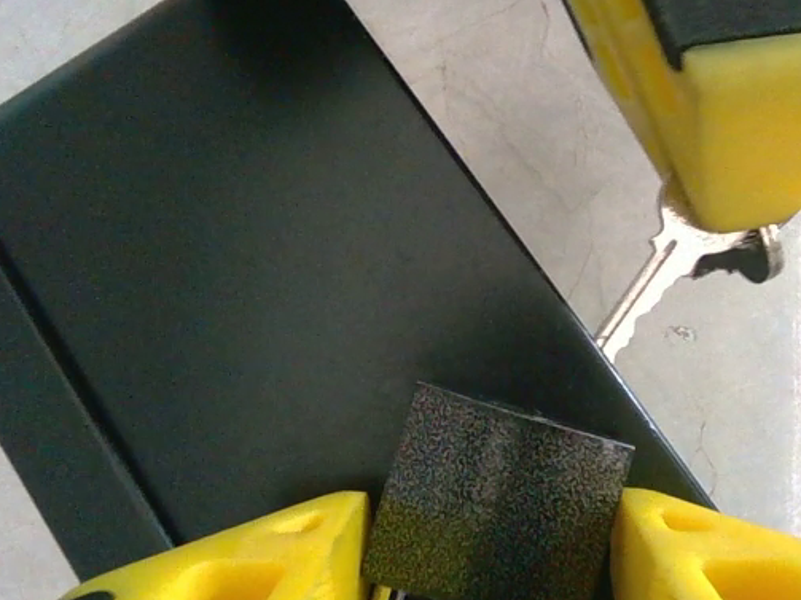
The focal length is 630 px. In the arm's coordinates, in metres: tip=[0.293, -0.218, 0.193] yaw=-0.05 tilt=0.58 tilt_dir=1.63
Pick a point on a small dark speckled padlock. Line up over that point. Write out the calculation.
Small dark speckled padlock: at (499, 506)
Where the gripper would land: (491, 525)
Error right in the image ≈ 0.002 m
Error up in the image ≈ 0.005 m
Image right, in the arm's axes = (cos(yaw), sin(yaw)) = (cos(-0.05), sin(-0.05)) = (0.999, -0.050)
Image up, in the arm's axes = (-sin(yaw), cos(yaw)) = (0.050, 0.999)
Move = error right × image right + error up × image up = 0.002 × (0.999, -0.050) + 0.005 × (0.050, 0.999) = (0.002, 0.005) m
New position = tip + move = (0.293, -0.218) + (0.002, 0.005) = (0.295, -0.213) m
Length of the move = √(0.002² + 0.005²) = 0.005 m
Already lined up (within 0.02 m)? 0.005 < 0.02, so yes
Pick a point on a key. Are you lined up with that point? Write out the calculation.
Key: at (655, 279)
Where the gripper would land: (491, 525)
Error right in the image ≈ 0.027 m
Error up in the image ≈ 0.037 m
Image right, in the arm's axes = (cos(yaw), sin(yaw)) = (cos(-0.05), sin(-0.05)) = (0.999, -0.050)
Image up, in the arm's axes = (-sin(yaw), cos(yaw)) = (0.050, 0.999)
Move = error right × image right + error up × image up = 0.027 × (0.999, -0.050) + 0.037 × (0.050, 0.999) = (0.029, 0.036) m
New position = tip + move = (0.293, -0.218) + (0.029, 0.036) = (0.322, -0.182) m
Length of the move = √(0.029² + 0.036²) = 0.046 m
Lined up (within 0.02 m)? 0.046 ≥ 0.02, so no
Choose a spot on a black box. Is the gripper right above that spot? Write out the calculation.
Black box: at (225, 255)
Where the gripper would land: (491, 525)
Error right in the image ≈ -0.042 m
Error up in the image ≈ 0.041 m
Image right, in the arm's axes = (cos(yaw), sin(yaw)) = (cos(-0.05), sin(-0.05)) = (0.999, -0.050)
Image up, in the arm's axes = (-sin(yaw), cos(yaw)) = (0.050, 0.999)
Move = error right × image right + error up × image up = -0.042 × (0.999, -0.050) + 0.041 × (0.050, 0.999) = (-0.040, 0.043) m
New position = tip + move = (0.293, -0.218) + (-0.040, 0.043) = (0.253, -0.175) m
Length of the move = √((-0.040)² + 0.043²) = 0.059 m
Lined up (within 0.02 m)? 0.059 ≥ 0.02, so no
